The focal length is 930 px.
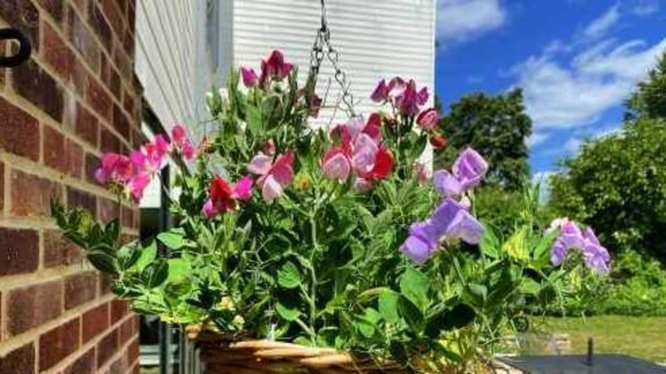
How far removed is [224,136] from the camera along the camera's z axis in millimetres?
1880

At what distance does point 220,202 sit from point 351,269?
9.6 inches

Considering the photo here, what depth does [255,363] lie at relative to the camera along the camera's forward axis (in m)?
1.31

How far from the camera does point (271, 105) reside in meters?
1.84

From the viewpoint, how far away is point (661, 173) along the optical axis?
814 inches

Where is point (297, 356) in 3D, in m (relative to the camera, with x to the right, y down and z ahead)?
(-0.05, 0.23, 1.25)

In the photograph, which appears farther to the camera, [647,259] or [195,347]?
[647,259]

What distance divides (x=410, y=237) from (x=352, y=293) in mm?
230

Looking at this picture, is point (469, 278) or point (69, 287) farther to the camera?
point (69, 287)

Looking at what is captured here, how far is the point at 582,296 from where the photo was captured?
141cm

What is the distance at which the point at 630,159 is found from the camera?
20.9 metres

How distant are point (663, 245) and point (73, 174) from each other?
21133mm

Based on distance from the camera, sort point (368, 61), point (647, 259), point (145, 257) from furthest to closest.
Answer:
1. point (647, 259)
2. point (368, 61)
3. point (145, 257)

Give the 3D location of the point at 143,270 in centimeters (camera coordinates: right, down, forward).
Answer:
(-29, 13, 142)

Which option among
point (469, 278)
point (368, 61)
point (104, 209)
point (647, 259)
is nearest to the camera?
point (469, 278)

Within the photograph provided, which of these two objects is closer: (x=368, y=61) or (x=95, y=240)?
(x=95, y=240)

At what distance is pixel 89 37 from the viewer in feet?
7.29

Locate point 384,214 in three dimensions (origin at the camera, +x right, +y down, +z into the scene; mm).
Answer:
(86, 45, 1547)

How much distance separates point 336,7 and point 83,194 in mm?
13068

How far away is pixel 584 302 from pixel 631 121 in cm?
2745

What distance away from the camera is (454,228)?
3.71 ft

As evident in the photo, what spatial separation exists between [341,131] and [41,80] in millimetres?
541

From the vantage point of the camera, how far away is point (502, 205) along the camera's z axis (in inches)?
128
